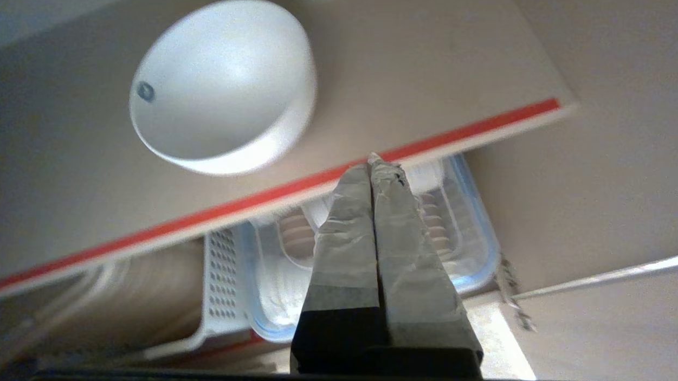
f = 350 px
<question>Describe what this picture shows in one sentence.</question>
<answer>A gripper with silver-taped fingers reaches toward shelving that holds a white bowl, with a clear plastic container and a white basket below.</answer>
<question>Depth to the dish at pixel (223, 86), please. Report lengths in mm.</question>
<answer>Roughly 282 millimeters.</answer>
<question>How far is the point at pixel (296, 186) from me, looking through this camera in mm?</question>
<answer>Roughly 250 millimeters.</answer>
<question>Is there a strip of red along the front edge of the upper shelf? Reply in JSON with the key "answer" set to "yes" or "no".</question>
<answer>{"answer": "yes"}</answer>
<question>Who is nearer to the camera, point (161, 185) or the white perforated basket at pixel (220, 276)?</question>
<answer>Point (161, 185).</answer>
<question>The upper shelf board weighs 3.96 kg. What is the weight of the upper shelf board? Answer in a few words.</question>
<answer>3.96 kg</answer>
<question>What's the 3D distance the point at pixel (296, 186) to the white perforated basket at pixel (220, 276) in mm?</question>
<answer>Roughly 331 millimeters.</answer>
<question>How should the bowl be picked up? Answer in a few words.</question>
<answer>Grip it gently by the rim.</answer>
